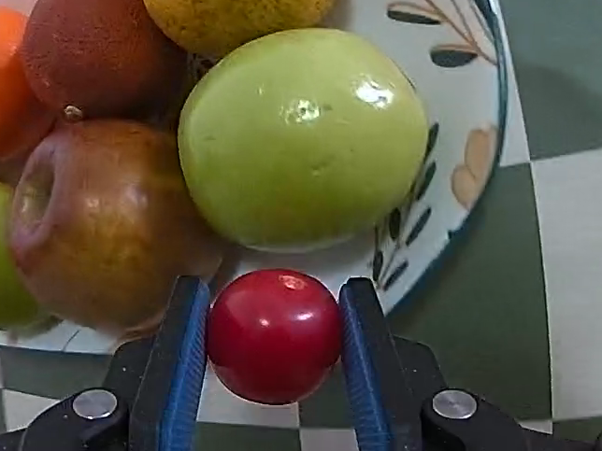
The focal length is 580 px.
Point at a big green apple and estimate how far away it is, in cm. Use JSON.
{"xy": [303, 135], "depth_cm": 12.4}
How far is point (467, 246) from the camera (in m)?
0.155
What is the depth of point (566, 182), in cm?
14.4
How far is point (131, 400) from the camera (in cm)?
7.8
